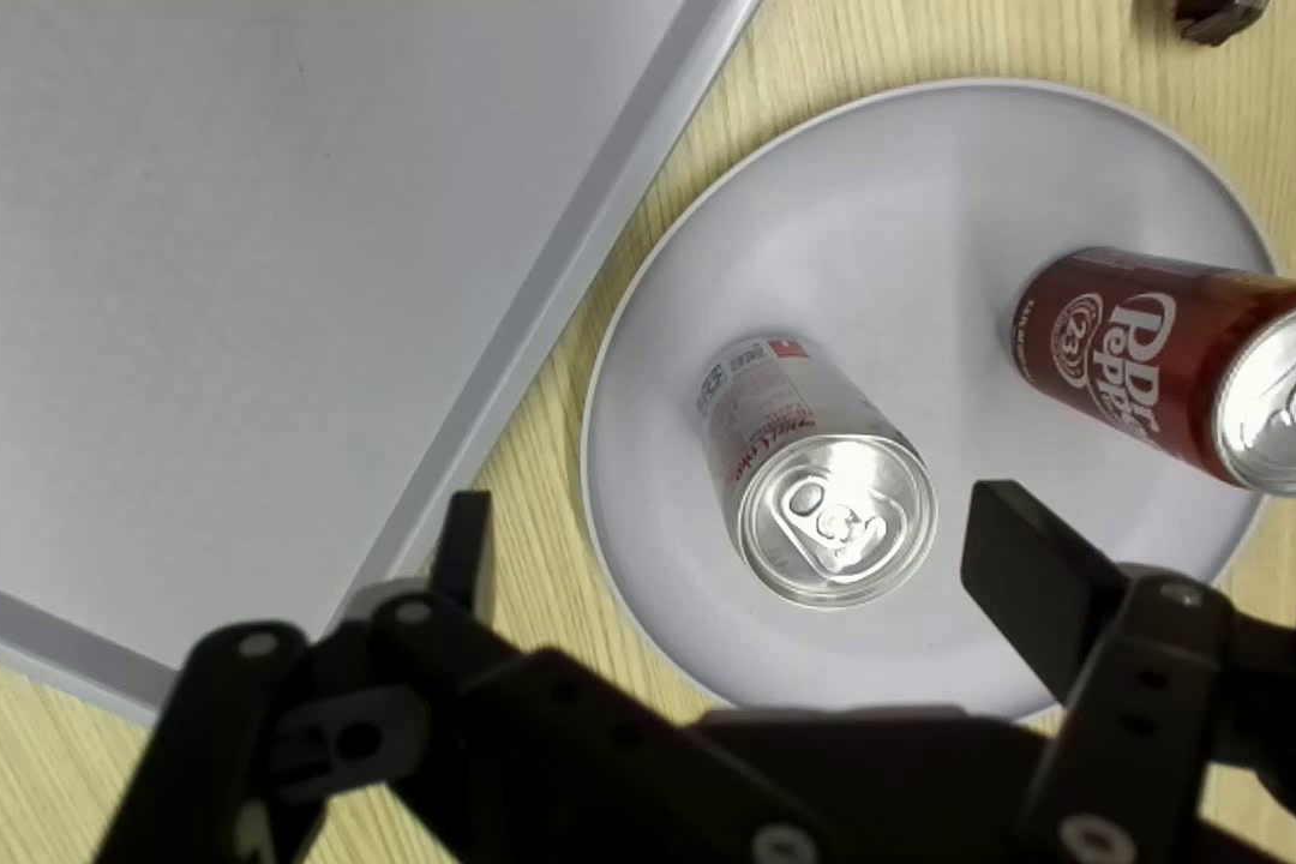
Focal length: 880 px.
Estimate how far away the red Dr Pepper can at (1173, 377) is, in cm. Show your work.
Physical size ~ 5.8 cm
Endpoints: (1161, 449), (1193, 261)
Size in the image = sqrt((1193 - 1161)**2 + (449 - 261)**2) = 191 px
Depth = focal length * physical size / size in the image = 880 * 5.8 / 191 = 26.7 cm
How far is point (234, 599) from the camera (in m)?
0.364
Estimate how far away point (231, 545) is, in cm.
35.6
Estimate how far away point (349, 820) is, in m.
0.407
